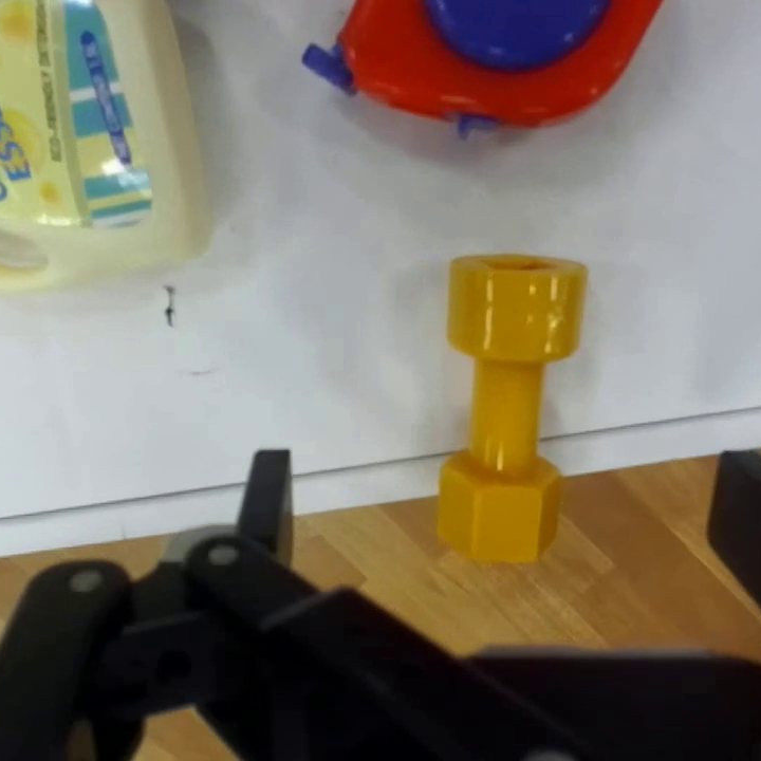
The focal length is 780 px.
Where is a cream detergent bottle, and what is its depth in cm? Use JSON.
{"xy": [13, 138], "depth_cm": 15.0}
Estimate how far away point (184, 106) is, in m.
0.161
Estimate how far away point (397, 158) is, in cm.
17.8
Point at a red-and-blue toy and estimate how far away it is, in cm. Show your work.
Position in the image: (498, 63)
Edge pixels: (308, 67), (625, 67)
Size in the image = 625 − 308 = 317 px
Real size ≈ 6.1 cm
Depth = focal length × real size / size in the image = 780 × 6.1 / 317 = 15.0 cm
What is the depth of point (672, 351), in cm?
18.9
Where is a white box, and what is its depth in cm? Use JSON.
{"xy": [54, 423], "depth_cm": 20.2}
